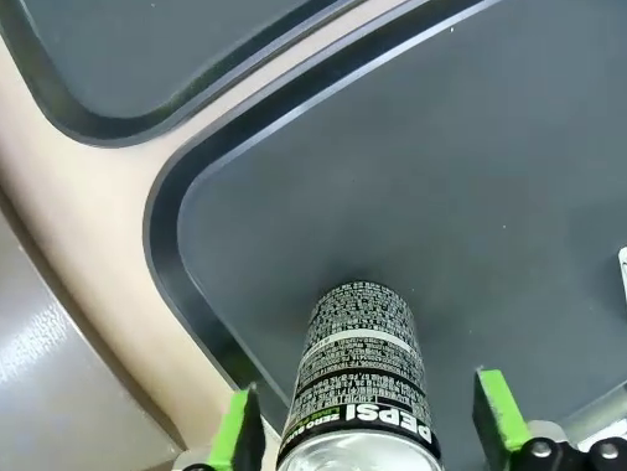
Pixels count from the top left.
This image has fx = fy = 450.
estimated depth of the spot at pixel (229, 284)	22.9 cm
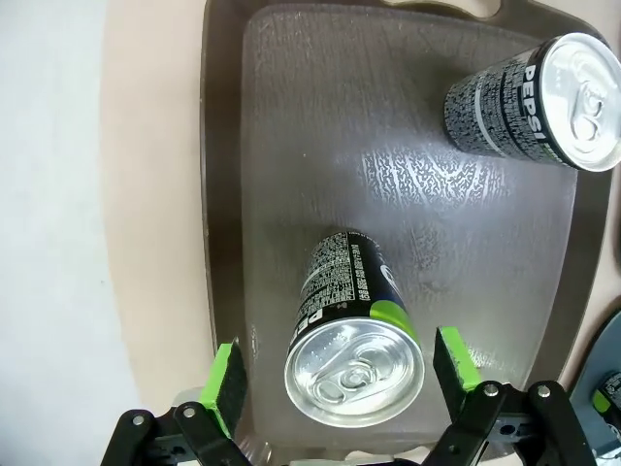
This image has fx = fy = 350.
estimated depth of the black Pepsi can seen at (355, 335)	11.7 cm
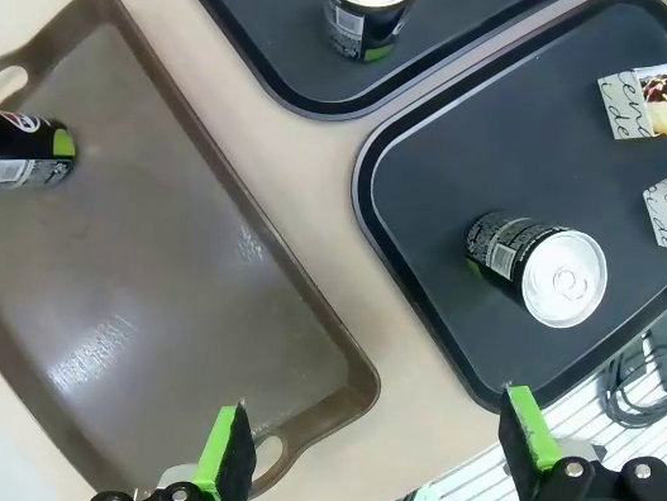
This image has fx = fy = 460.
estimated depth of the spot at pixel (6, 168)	23.2 cm
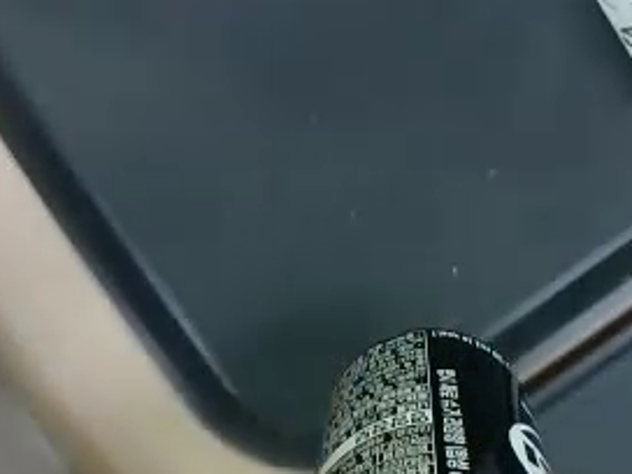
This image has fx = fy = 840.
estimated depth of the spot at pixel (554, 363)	31.3 cm
